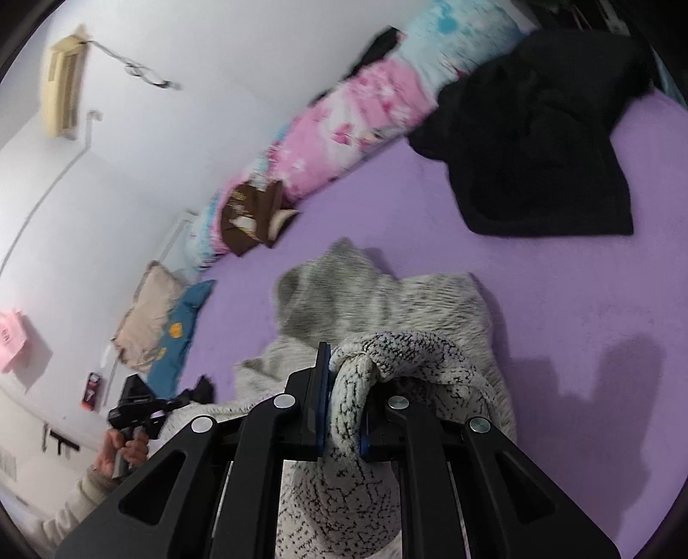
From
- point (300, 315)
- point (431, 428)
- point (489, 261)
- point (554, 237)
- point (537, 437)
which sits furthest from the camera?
point (300, 315)

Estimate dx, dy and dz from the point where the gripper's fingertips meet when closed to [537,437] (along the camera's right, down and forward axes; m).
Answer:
(0.154, 0.081, 0.011)

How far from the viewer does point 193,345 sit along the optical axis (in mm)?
980

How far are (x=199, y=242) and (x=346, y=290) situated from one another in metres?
1.202

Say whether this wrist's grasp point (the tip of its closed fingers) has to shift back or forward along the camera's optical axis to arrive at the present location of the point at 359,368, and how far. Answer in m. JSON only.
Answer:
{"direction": "back", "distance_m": 0.046}

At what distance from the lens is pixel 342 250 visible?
1.187 feet

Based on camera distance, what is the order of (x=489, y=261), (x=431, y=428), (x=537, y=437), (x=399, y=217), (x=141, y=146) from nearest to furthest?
1. (x=431, y=428)
2. (x=537, y=437)
3. (x=489, y=261)
4. (x=399, y=217)
5. (x=141, y=146)

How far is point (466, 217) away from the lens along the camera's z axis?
0.991 feet

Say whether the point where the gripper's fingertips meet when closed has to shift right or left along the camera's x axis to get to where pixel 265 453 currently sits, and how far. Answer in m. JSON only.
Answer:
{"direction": "left", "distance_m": 0.020}

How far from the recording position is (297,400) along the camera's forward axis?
79 mm

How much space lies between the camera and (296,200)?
32.40 inches

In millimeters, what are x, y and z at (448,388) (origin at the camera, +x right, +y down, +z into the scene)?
(48, 45, 105)

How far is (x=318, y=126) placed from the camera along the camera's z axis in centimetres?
69.8

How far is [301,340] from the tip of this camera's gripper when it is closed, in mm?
206

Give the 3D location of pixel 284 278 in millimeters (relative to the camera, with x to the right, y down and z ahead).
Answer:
(-89, -14, 423)

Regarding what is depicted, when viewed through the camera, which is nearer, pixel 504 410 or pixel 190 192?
pixel 504 410

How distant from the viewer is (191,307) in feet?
3.599

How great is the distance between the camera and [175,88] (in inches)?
33.47

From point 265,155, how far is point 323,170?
15.44 inches

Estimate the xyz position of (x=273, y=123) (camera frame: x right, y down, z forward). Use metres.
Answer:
(-0.311, -0.771, 1.056)

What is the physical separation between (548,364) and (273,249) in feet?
2.549

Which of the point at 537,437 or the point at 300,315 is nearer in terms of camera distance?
the point at 537,437

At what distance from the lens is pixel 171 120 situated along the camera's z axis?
101.4cm

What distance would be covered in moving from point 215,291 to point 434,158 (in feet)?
3.314

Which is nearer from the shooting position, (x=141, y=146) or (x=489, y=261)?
(x=489, y=261)

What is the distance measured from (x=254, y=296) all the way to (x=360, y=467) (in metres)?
0.706

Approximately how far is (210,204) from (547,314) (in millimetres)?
1465
